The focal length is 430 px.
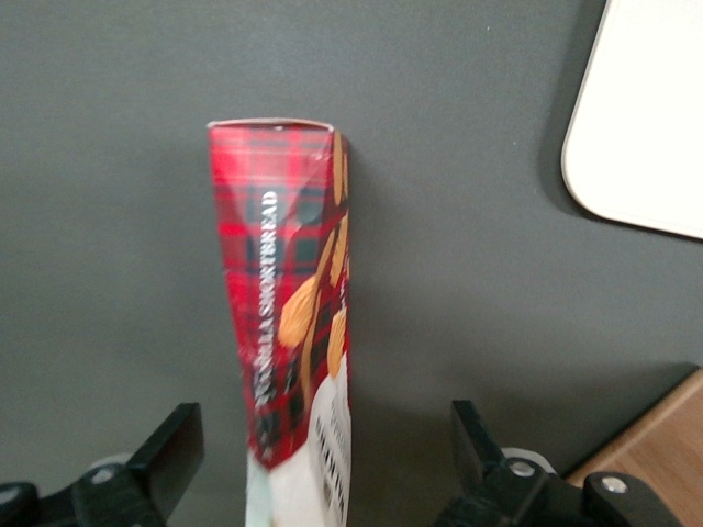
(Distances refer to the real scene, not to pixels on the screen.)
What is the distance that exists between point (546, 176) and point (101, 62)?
0.811ft

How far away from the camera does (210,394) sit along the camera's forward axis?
0.876ft

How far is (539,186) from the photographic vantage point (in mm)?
238

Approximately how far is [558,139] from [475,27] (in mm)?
74

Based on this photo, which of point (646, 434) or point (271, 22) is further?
point (646, 434)

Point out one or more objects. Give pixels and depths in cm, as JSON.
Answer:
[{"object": "cream-white tray", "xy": [649, 120], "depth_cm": 22.7}]

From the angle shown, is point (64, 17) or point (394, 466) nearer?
point (64, 17)

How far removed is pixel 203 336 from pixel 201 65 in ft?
0.501

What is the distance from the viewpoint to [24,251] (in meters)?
0.246

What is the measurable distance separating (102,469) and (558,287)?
0.780ft

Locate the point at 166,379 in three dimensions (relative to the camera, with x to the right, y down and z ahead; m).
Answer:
(-0.117, 0.069, 0.264)

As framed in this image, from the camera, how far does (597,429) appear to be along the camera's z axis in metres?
0.274

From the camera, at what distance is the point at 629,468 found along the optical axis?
25.0cm

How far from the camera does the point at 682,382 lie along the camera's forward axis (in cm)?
26.4

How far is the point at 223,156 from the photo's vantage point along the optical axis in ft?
0.440

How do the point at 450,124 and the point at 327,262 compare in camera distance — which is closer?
the point at 327,262

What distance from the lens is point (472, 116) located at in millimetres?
229

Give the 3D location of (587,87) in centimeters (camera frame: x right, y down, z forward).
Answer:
(12.3, -9.6, 22.3)
